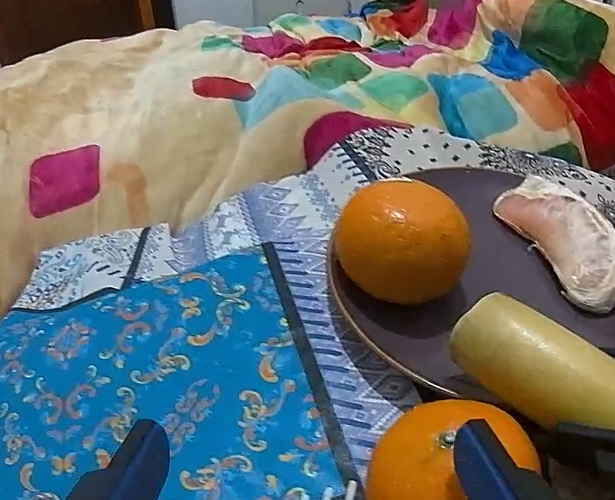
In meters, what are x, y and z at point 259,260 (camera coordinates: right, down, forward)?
(-0.029, 0.006, 0.273)

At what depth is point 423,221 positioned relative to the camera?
19.9 centimetres

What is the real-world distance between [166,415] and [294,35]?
91.0 cm

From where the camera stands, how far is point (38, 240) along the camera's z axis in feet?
1.385

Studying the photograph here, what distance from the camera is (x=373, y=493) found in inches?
5.16

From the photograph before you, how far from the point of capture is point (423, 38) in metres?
0.871

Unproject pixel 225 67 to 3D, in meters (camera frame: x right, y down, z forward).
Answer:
(-0.125, -0.285, 0.646)

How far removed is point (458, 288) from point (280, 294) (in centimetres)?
9.9

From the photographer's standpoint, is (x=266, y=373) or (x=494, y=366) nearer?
(x=494, y=366)

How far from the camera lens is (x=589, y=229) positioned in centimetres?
23.0

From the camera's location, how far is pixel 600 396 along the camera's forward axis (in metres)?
0.123

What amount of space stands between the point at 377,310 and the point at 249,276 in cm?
8.2

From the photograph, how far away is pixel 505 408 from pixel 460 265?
2.94 inches

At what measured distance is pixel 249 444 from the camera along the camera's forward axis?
182 millimetres

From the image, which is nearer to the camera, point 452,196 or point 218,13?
point 452,196

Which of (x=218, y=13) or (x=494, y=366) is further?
(x=218, y=13)

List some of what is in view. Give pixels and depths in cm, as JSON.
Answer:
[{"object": "blue-patterned cloth", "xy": [137, 364], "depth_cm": 21.9}, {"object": "colourful quilt", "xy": [239, 87], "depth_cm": 58.0}]

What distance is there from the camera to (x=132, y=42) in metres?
0.775
